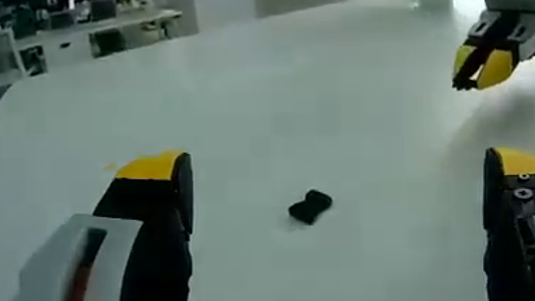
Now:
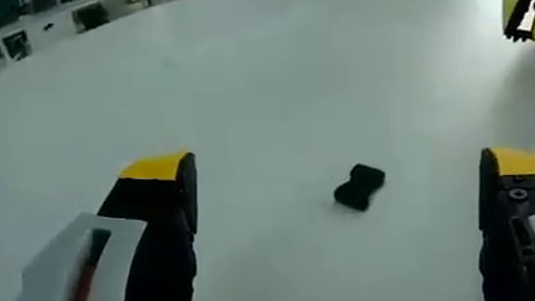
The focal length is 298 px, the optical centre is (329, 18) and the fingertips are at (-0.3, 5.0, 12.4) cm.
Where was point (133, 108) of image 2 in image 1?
[141, 127]
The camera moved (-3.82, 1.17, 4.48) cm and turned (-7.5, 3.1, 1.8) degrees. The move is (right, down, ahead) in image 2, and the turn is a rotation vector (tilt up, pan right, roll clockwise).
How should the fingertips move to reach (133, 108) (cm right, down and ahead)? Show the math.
Match in image 1: (141, 127)
Lens distortion: too large to triangulate
Depth by eye ≈ 26.2 cm
Right of the camera ≈ -21.3 cm
Down from the camera ≈ 9.7 cm
Offset = (right, down, depth) - fingertips = (-21.3, 9.7, 26.2) - (-0.3, 5.0, 12.4) = (-21.0, 4.7, 13.8) cm
Is that point where the fingertips would close? no
